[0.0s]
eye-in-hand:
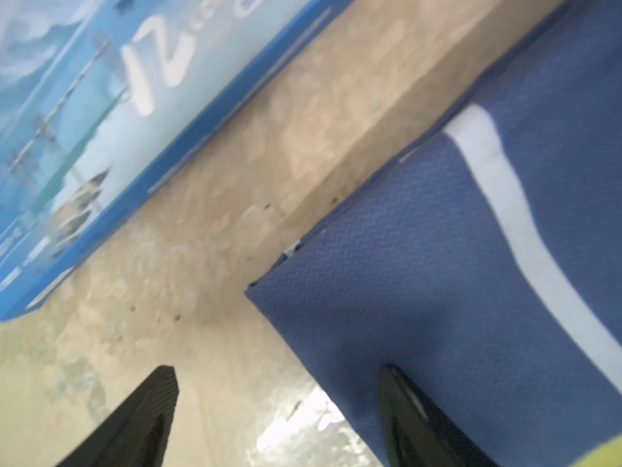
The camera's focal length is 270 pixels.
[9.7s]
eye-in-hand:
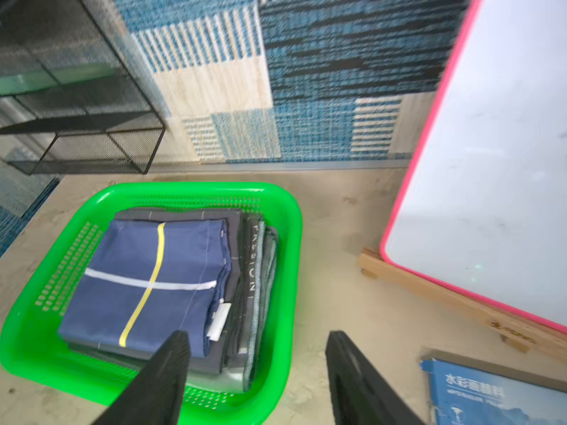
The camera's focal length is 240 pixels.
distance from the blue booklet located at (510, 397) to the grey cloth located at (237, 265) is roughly 0.305m
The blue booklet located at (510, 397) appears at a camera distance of 0.261m.
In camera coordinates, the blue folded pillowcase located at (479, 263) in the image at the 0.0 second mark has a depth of 0.091m.
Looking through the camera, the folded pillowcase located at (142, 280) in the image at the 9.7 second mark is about 0.313m away.
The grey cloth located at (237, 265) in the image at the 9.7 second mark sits 0.313m from the camera.
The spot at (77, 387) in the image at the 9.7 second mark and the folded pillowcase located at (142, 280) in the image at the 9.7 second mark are 0.121m apart.
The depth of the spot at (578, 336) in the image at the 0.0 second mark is 0.093m.
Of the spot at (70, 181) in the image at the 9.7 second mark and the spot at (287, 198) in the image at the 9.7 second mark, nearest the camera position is the spot at (287, 198) in the image at the 9.7 second mark.
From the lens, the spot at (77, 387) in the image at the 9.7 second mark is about 0.226m away.
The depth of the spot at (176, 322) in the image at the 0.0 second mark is 0.111m.
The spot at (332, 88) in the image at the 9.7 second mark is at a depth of 0.408m.
